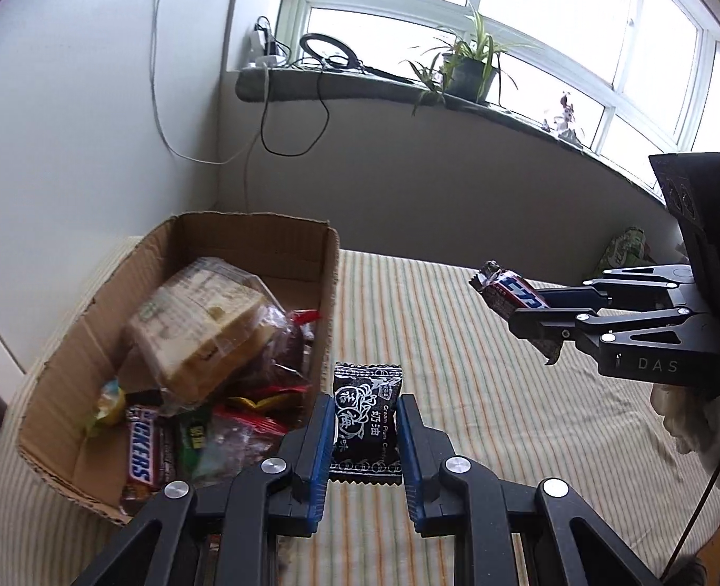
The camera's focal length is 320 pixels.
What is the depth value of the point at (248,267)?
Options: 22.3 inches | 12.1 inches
12.1 inches
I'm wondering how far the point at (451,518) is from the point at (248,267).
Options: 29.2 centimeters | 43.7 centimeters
29.2 centimeters
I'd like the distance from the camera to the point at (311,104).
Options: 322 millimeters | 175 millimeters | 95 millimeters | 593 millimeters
593 millimeters
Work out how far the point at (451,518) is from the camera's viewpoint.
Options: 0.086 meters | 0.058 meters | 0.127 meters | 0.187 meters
0.058 meters
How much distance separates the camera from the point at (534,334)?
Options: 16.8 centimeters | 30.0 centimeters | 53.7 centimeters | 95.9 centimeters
16.8 centimeters
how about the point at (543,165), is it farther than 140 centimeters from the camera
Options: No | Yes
No
